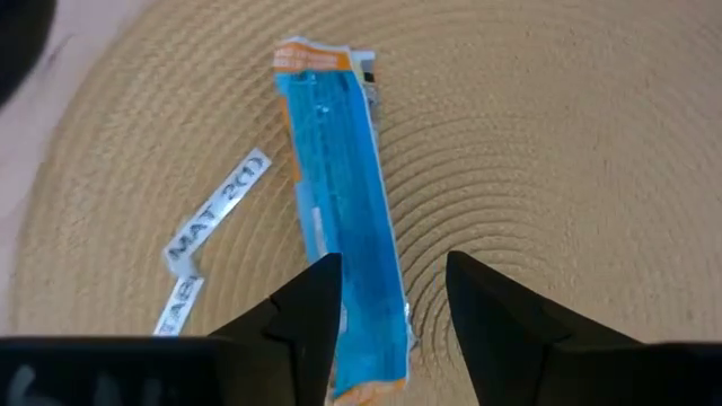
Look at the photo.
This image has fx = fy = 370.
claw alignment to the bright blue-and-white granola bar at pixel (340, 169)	1.8 centimeters to the left, 2.4 centimeters up
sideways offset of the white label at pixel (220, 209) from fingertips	6.6 centimeters to the left
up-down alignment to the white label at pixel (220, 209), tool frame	0.6 centimeters up
